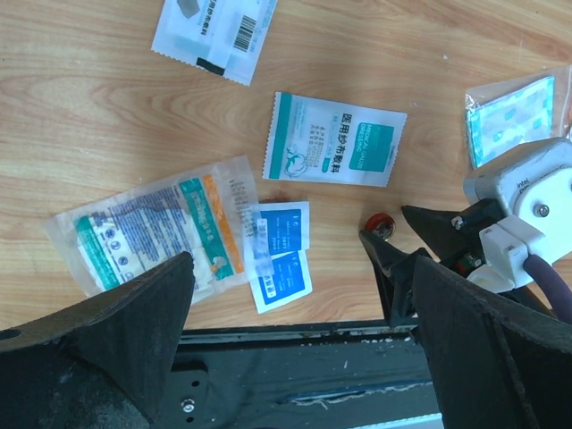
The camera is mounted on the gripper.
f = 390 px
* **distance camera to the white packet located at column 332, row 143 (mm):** 278
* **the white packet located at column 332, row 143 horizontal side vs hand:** right
